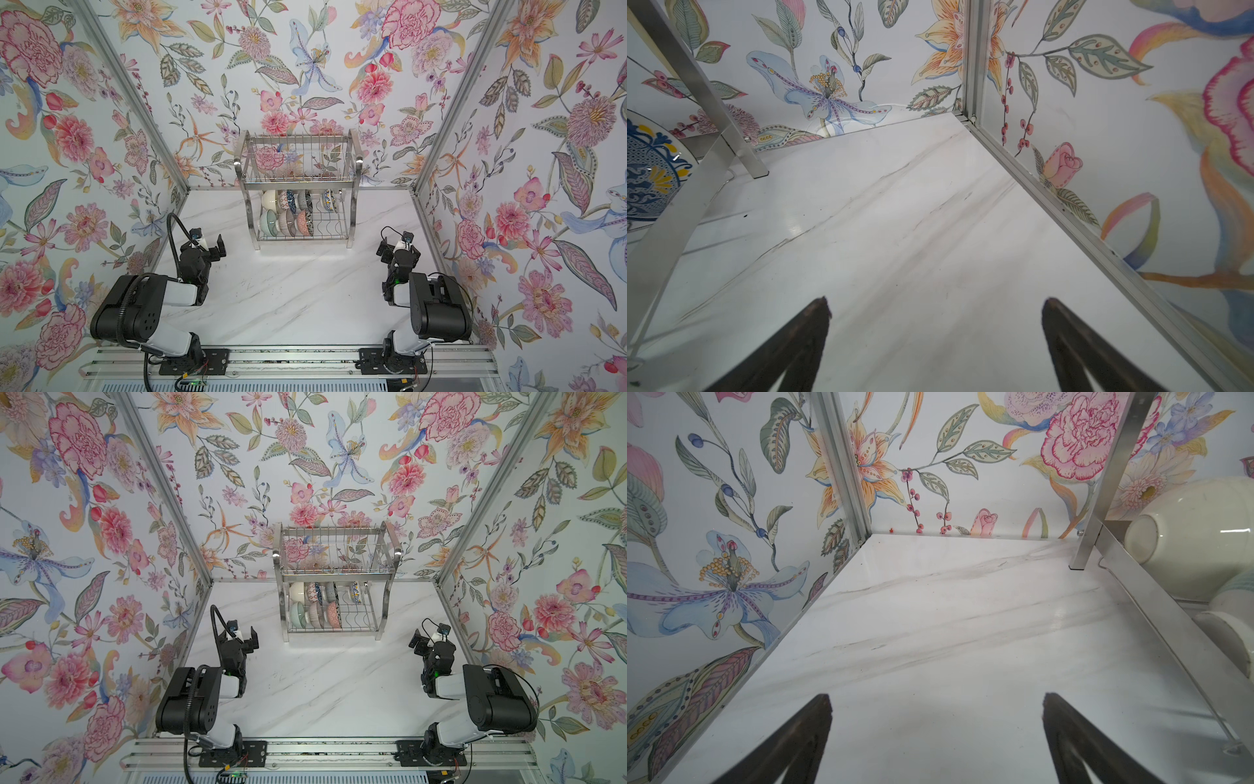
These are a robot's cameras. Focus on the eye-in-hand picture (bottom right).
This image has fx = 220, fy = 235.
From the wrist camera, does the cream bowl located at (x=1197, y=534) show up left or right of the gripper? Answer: right
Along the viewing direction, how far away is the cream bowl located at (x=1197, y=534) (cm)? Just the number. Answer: 19.2
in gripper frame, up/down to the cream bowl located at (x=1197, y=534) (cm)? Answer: 3.6 up
